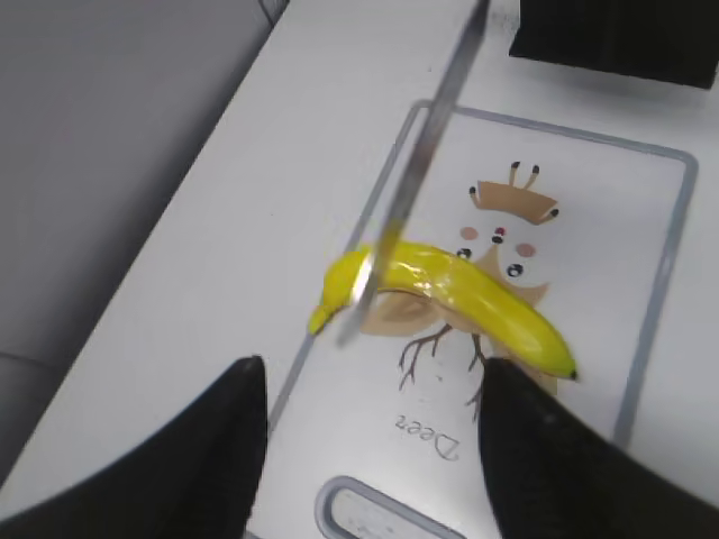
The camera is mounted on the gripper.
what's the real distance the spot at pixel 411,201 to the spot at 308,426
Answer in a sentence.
The distance of the spot at pixel 411,201 from the spot at 308,426 is about 178mm.
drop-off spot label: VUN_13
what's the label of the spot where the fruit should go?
the fruit should go to the spot labelled VUN_13.
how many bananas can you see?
there is one banana.
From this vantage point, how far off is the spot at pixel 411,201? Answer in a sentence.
The spot at pixel 411,201 sits 415mm from the camera.
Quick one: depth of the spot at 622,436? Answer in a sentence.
Relative to the camera, the spot at 622,436 sits at a depth of 331mm.
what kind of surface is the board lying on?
it's lying on a plain white surface, like a tabletop.
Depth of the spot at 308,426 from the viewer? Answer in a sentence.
The photo places the spot at 308,426 at a depth of 374mm.
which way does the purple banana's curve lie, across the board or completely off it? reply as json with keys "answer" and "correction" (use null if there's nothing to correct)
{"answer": "across the board", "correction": "the banana is yellow, not purple"}
